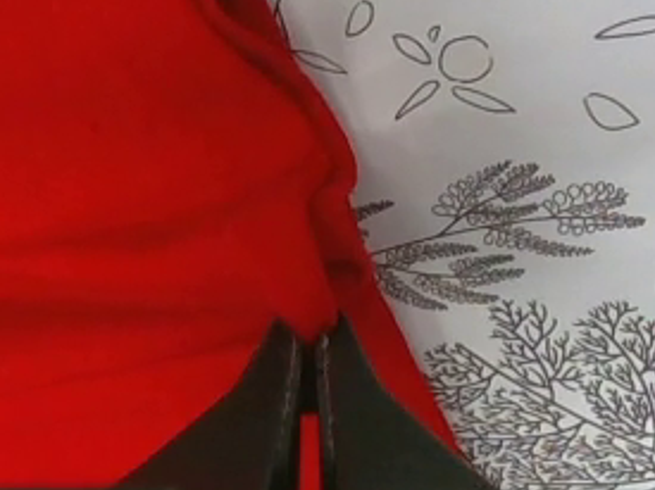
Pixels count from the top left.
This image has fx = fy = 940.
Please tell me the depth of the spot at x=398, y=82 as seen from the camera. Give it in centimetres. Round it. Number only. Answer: 15
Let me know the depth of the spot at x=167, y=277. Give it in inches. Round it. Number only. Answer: 6
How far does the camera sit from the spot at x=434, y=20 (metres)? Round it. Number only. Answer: 0.14
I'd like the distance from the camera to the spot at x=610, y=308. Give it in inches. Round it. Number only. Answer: 7
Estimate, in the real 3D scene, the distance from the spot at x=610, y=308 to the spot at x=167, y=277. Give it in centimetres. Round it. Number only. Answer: 8
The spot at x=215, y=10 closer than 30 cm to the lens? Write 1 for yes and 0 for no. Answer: 1
